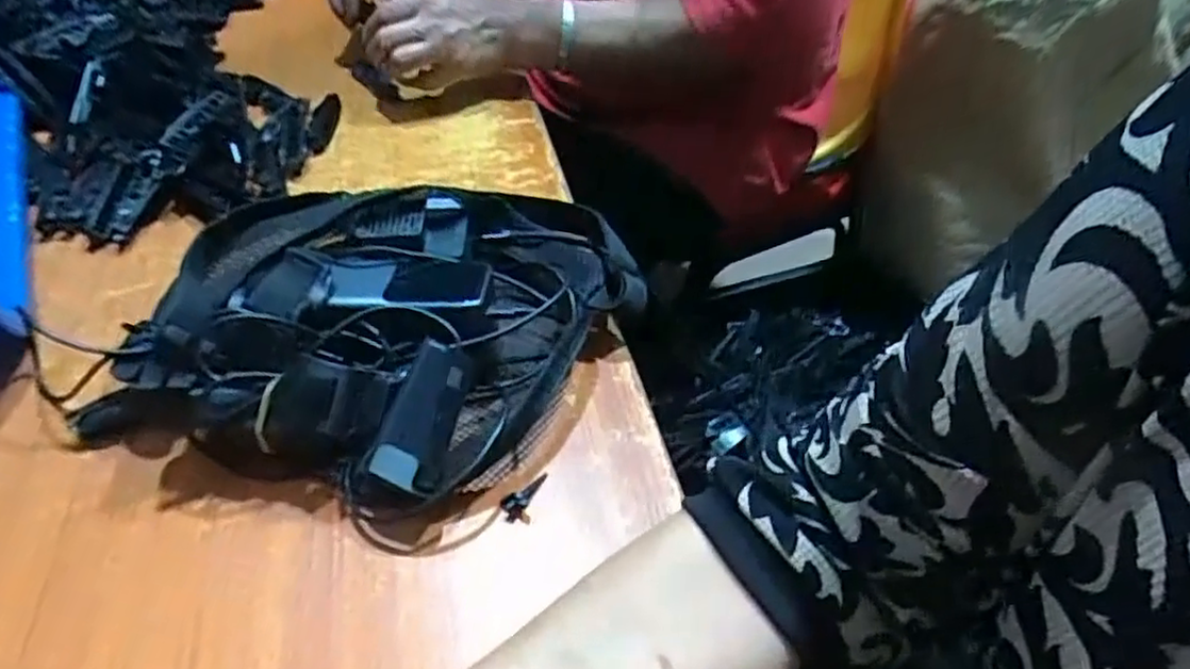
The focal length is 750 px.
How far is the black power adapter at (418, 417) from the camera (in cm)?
37.2
